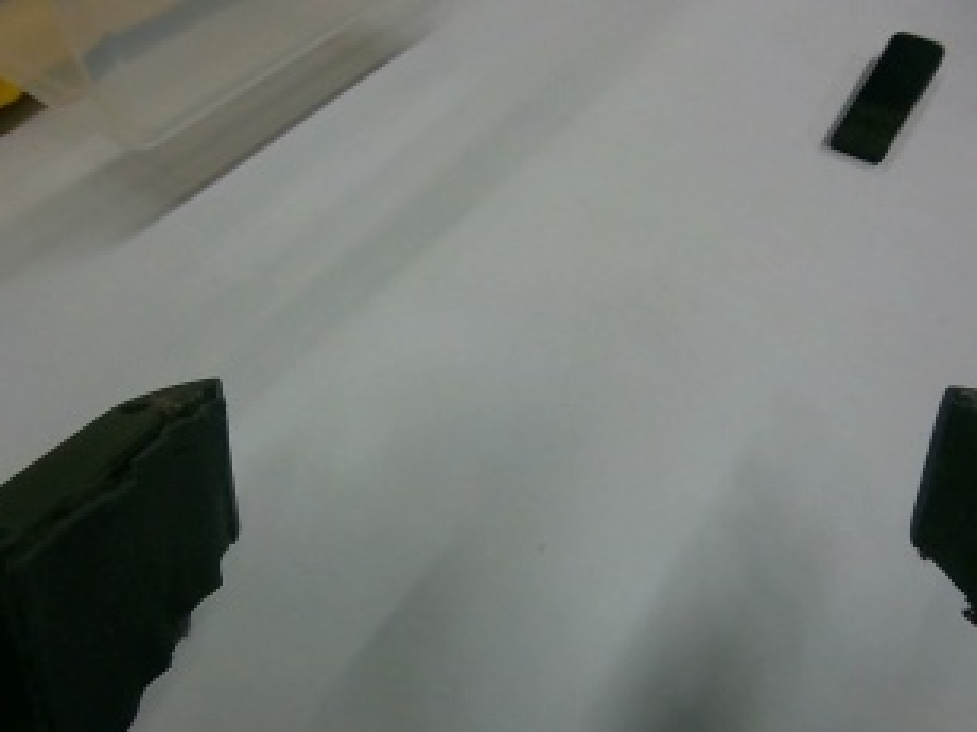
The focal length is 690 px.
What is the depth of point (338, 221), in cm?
18.2
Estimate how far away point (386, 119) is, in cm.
20.8
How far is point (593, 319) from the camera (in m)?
0.166
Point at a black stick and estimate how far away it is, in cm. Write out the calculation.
Position in the image: (886, 97)
Edges: (863, 82), (909, 110)
Apparent span = √((909 − 863)² + (110 − 82)²) = 54 px
Actual span ≈ 1.6 cm
Distance = focal length × actual span ÷ apparent span = 690 × 1.6 ÷ 54 = 20.4 cm
